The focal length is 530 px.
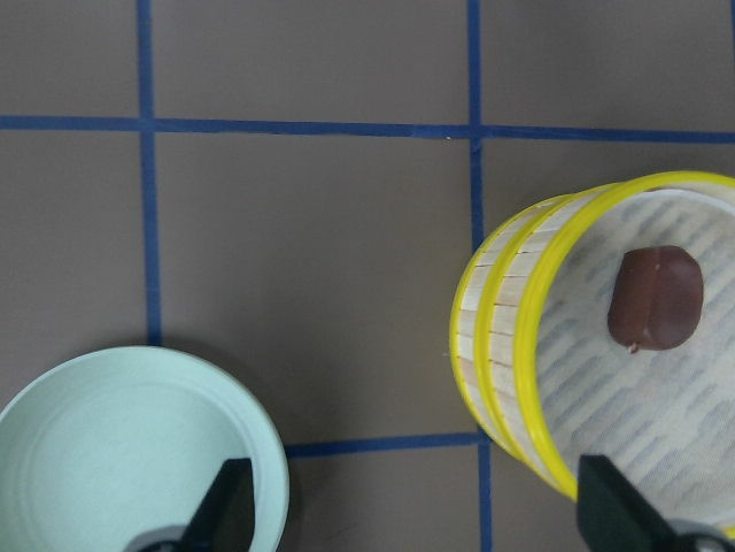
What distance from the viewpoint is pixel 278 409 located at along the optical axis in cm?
39.2

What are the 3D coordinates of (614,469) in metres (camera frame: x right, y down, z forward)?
(0.062, 0.050, 0.137)

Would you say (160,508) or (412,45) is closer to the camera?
(160,508)

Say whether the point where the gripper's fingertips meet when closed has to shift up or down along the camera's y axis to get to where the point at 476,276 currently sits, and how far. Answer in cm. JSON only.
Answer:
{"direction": "up", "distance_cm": 5.7}

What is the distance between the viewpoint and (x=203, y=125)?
0.39 m

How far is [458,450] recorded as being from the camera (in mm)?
413

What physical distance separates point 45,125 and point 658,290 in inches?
16.42

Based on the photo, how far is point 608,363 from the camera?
344 mm

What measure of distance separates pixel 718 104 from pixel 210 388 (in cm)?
47.7

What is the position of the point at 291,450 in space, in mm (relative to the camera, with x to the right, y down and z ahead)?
(-60, 129, 392)

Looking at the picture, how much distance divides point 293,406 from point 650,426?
0.804 feet

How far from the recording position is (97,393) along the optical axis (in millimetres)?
369

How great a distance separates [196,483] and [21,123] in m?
0.28

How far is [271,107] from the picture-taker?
0.40 metres

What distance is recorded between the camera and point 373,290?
15.93 inches

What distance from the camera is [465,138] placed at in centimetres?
41.8

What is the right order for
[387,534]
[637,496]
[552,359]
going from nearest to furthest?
1. [637,496]
2. [552,359]
3. [387,534]

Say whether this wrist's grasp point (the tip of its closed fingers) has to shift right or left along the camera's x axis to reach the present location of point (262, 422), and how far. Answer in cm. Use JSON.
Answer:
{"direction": "left", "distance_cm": 8.8}

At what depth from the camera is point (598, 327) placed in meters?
0.34

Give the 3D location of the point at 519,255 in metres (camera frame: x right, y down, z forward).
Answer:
(0.091, -0.012, 0.329)

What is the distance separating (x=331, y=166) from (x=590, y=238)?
19.1 cm

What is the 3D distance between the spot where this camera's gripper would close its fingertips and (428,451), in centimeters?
26.2

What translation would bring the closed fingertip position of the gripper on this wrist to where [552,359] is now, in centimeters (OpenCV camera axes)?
(10.2, -0.5, 17.6)

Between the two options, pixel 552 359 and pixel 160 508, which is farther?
pixel 160 508

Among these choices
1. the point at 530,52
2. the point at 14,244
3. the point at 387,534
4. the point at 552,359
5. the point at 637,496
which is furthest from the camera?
the point at 530,52

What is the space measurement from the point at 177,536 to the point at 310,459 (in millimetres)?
105

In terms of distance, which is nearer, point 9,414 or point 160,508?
point 9,414
